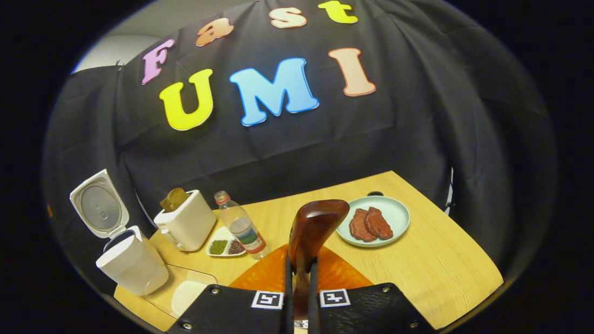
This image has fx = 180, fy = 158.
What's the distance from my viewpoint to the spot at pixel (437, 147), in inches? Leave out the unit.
26.1

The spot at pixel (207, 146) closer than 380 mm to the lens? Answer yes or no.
No.

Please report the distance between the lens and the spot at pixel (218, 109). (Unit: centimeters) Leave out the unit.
76.1

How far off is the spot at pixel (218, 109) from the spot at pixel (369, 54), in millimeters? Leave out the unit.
845

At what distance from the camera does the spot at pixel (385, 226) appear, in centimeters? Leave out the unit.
37.7

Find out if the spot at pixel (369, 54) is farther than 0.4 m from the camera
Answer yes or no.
Yes.

